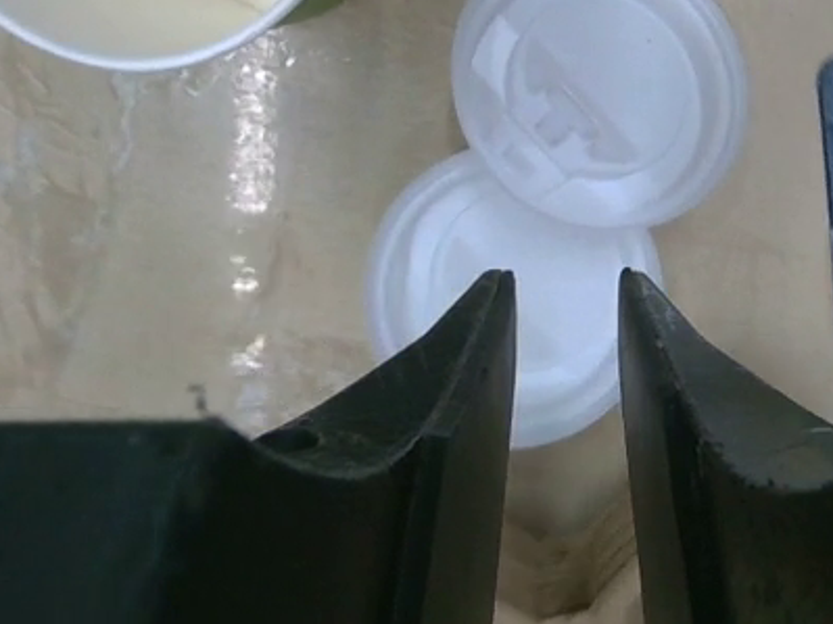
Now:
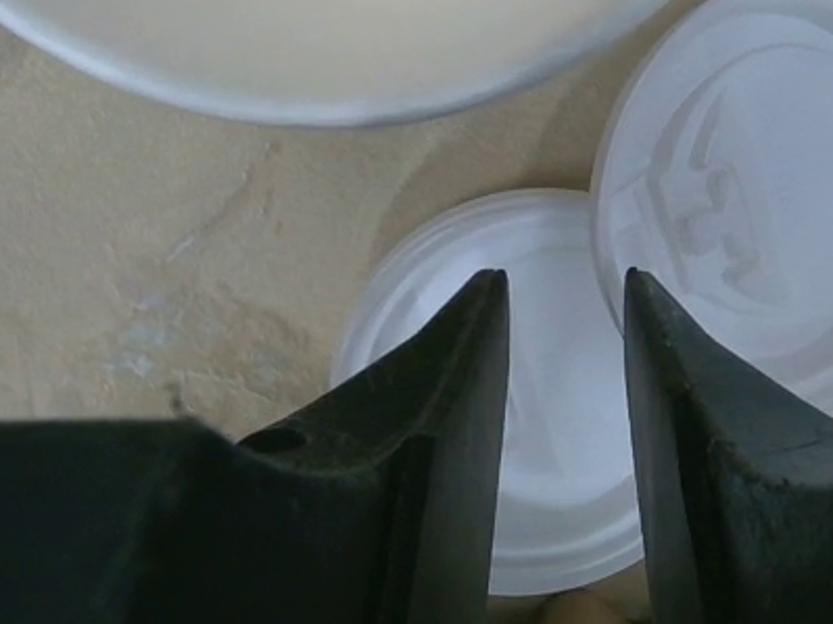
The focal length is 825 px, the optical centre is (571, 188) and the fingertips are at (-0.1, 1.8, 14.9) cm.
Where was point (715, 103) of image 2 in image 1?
[526, 50]
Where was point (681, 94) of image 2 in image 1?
[510, 56]
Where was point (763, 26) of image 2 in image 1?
out of view
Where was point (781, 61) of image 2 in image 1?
[565, 12]
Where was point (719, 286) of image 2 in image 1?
[588, 163]
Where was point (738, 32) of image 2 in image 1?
[522, 7]
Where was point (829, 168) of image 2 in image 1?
[631, 63]
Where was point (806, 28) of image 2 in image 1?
out of view
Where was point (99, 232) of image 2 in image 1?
[197, 329]
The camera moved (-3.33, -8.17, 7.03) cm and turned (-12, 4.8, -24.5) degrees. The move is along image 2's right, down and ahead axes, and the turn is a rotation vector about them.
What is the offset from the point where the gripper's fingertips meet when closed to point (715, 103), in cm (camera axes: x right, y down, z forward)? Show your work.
In image 1: (526, 50)
Lens distortion: small
Without the rotation = (526, 50) rotated by (12, -4.8, 24.5) degrees = (557, -155)
Parallax in y = -155 - 103 = -258 px
Pixels from centre = -155 - 188 = -343 px
Depth = (focal length * move down - pixels from centre * move ahead) / parallax = (825 * (-8.17) - (-343) * 7.03) / (-258) = (-6740.25 - (-2411.29)) / (-258) = -4328.96 / (-258) = 16.8 cm
Right of the camera = (x - centre x) * depth / focal length = (715 - 571) * 16.8 / 825 = 2.9 cm
Down from the camera = (y - centre y) * depth / focal length = (103 - 188) * 16.8 / 825 = -1.7 cm
Offset = (right, down, depth) - fingertips = (2.9, -1.7, 16.8) - (-0.1, 1.8, 14.9) = (3.0, -3.5, 1.9) cm
Would the fingertips close on that exact spot? no
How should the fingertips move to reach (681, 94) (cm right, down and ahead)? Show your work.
In image 1: (510, 56)
Lens distortion: small
Without the rotation = (510, 56) rotated by (12, -4.8, 24.5) degrees = (539, -156)
Parallax in y = -156 - 94 = -250 px
Pixels from centre = -156 - 188 = -344 px
Depth = (focal length * move down - pixels from centre * move ahead) / parallax = (825 * (-8.17) - (-344) * 7.03) / (-250) = (-6740.25 - (-2418.32)) / (-250) = -4321.93 / (-250) = 17.3 cm
Right of the camera = (x - centre x) * depth / focal length = (681 - 571) * 17.3 / 825 = 2.3 cm
Down from the camera = (y - centre y) * depth / focal length = (94 - 188) * 17.3 / 825 = -2.0 cm
Offset = (right, down, depth) - fingertips = (2.3, -2.0, 17.3) - (-0.1, 1.8, 14.9) = (2.4, -3.8, 2.4) cm
Would the fingertips close on that exact spot? no
